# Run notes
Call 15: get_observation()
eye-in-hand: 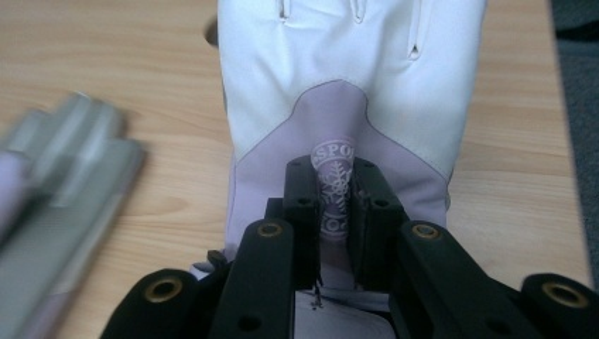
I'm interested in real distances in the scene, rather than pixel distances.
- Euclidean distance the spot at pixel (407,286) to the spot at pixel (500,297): 0.9 inches.
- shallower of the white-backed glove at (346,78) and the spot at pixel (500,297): The spot at pixel (500,297).
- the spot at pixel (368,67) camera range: 4.5 inches.
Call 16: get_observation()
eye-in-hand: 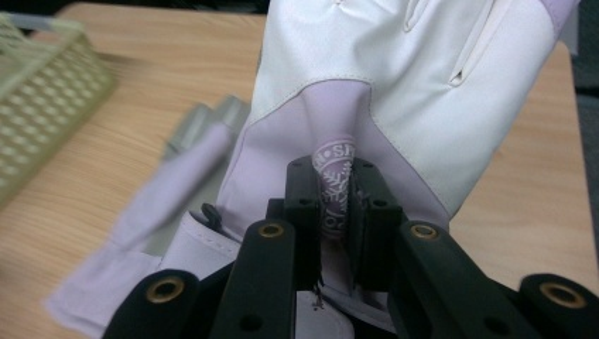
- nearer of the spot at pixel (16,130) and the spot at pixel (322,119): The spot at pixel (322,119).
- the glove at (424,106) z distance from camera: 3.9 inches.
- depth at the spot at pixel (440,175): 4.3 inches.
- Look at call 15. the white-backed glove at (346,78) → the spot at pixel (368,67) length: 0.4 inches.
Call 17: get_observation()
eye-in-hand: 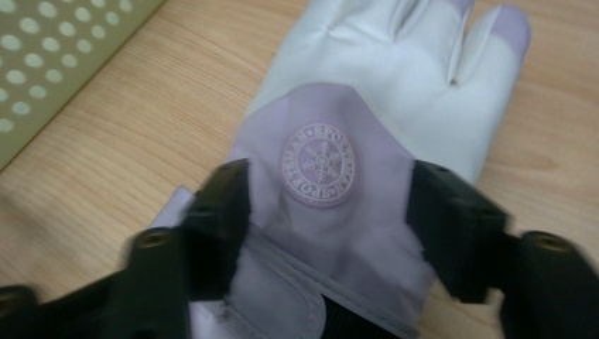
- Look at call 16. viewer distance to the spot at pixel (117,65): 17.6 inches.
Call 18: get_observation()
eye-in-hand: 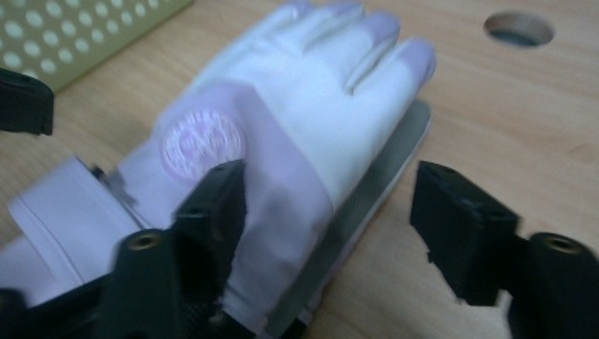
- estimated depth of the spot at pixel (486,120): 7.8 inches.
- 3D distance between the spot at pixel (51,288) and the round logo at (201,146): 2.3 inches.
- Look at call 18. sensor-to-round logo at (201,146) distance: 3.7 inches.
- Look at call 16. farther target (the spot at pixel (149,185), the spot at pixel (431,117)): The spot at pixel (149,185).
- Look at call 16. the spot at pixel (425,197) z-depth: 4.4 inches.
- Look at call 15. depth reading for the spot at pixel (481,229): 6.6 inches.
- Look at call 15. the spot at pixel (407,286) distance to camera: 2.8 inches.
